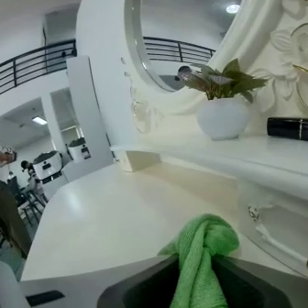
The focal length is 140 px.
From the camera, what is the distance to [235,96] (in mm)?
130

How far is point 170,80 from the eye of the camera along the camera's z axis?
1.240 feet

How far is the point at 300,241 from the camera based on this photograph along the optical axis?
1.66 inches

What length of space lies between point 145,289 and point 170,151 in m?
0.14

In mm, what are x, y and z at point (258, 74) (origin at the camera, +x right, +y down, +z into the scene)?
(129, -117, 146)

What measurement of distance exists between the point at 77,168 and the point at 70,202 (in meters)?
1.44

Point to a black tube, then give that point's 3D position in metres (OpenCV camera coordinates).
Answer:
[302,131], at (0.128, -0.029, 0.080)

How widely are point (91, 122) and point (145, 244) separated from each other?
1.72 metres

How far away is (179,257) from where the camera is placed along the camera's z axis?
81 millimetres

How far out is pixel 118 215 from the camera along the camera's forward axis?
236mm

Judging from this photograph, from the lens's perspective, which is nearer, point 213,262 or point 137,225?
point 213,262

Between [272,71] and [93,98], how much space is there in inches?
70.63

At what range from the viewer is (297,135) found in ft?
0.28

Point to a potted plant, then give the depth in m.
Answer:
[222, 117], 0.133 m

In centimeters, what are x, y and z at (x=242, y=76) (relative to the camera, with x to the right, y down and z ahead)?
(8.5, -8.7, 12.1)

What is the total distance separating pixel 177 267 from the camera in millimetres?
76

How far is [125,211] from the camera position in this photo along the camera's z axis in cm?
24.0

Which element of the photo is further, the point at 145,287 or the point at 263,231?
the point at 263,231

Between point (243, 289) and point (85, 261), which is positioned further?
point (85, 261)
